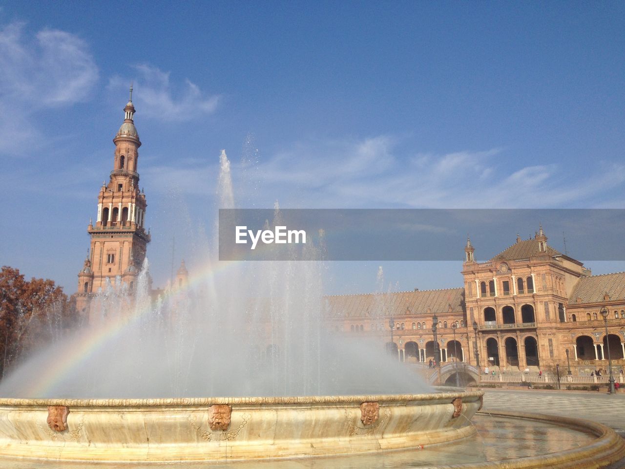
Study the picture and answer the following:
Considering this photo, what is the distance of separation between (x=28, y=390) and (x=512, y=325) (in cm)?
4926

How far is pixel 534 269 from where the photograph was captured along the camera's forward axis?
5784 cm

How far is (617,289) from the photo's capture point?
192 ft

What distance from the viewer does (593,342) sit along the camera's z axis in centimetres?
5556

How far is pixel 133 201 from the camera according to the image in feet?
248

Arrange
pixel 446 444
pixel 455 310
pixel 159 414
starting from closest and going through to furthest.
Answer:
pixel 159 414, pixel 446 444, pixel 455 310

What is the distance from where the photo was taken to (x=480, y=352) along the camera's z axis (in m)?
59.9

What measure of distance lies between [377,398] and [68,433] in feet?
14.8

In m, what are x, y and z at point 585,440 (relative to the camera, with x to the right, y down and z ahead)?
(4.89, 3.70, 9.63)

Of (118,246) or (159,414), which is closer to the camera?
(159,414)

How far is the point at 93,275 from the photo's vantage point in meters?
72.4

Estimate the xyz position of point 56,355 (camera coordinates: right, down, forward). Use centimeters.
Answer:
(-1429, 678, 3006)

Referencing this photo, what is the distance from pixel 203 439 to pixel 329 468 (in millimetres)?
1823

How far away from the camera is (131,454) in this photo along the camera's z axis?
7.53 meters

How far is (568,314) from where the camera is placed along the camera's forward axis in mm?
59844

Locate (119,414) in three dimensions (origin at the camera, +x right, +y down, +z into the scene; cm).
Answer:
(-267, 248, 742)

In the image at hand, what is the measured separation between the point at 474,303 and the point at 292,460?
5763 centimetres

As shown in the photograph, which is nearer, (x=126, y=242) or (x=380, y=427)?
(x=380, y=427)

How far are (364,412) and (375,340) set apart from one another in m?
57.9

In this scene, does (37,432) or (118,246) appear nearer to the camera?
(37,432)

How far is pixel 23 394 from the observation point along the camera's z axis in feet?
55.6

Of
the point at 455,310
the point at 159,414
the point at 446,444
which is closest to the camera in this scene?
the point at 159,414

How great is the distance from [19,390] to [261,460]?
16885mm
